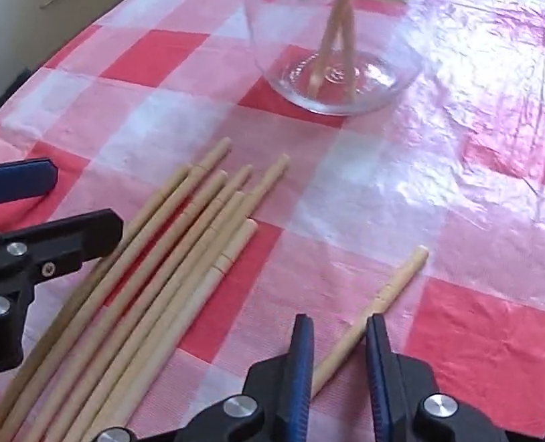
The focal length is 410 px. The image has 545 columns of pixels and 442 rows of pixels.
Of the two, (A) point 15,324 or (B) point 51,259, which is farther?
(B) point 51,259

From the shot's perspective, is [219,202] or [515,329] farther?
[219,202]

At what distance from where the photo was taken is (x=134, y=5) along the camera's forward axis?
0.295 metres

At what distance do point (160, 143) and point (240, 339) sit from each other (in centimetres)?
10.6

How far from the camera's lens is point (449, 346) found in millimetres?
118

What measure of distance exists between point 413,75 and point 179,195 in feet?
0.400

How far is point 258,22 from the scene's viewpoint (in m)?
0.160

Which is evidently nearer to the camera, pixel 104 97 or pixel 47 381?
pixel 47 381

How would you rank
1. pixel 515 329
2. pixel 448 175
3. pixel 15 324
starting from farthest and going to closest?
pixel 448 175 → pixel 515 329 → pixel 15 324

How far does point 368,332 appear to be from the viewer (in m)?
0.111

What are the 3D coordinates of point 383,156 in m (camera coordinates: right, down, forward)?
(0.045, -0.027, 0.165)

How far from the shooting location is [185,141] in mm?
190

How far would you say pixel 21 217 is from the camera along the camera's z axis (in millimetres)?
183

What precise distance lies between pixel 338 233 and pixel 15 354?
11.5 cm

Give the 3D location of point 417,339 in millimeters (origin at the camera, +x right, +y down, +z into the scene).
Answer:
(45, 38, 121)

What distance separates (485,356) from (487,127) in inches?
4.14

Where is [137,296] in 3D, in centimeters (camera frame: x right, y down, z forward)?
(-5.2, 2.8, 14.9)

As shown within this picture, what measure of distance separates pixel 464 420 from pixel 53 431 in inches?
5.33

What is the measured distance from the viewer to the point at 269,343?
0.427 ft

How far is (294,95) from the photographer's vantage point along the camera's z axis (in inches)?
7.27

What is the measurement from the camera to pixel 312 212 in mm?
156

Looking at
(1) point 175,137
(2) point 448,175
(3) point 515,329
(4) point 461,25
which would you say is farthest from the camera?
(4) point 461,25
